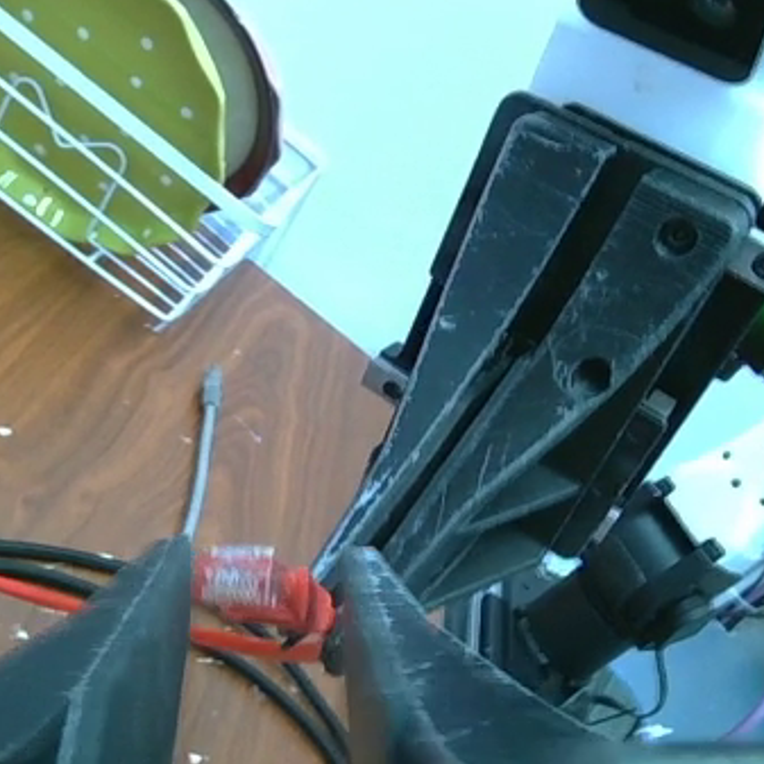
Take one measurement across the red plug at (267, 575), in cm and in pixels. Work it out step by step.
True span ≈ 1.2 cm
Edge pixels: (258, 622), (273, 548)
Span in pixels = √((273 - 258)² + (622 - 548)²) = 76 px
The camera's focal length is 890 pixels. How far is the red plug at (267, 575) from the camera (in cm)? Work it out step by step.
Depth = focal length · true span / span in pixels = 890 · 1.2 / 76 = 14.1 cm
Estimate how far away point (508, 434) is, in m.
0.187
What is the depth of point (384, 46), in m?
0.750
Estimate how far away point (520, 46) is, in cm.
73.0
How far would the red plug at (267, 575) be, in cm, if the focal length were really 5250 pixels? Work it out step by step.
Depth = focal length · true span / span in pixels = 5250 · 1.2 / 76 = 82.9 cm
